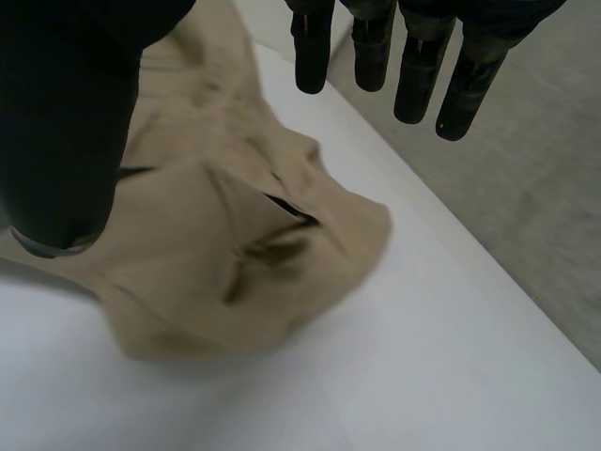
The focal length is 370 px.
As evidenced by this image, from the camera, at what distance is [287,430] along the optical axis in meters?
0.214

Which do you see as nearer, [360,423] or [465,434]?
[360,423]

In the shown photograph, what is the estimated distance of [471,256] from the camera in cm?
60.8

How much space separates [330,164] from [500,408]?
0.351 meters

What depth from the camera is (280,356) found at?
9.78 inches

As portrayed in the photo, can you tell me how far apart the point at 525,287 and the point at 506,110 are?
320mm

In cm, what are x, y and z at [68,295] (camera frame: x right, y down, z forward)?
(-12.6, 4.0, 20.2)

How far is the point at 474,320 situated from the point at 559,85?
44.6cm

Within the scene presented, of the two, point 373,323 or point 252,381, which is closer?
point 252,381

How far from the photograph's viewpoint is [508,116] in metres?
0.666

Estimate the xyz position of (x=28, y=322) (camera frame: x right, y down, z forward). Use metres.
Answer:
(-0.135, 0.050, 0.184)

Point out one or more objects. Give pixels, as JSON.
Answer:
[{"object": "cloth", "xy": [236, 236]}]

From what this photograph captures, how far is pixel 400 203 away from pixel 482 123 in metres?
0.266

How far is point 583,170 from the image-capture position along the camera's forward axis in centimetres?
58.6

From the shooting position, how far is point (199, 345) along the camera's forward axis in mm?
219

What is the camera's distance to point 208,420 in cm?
19.5

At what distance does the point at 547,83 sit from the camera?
2.044 feet

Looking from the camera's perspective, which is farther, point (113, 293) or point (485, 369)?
point (485, 369)
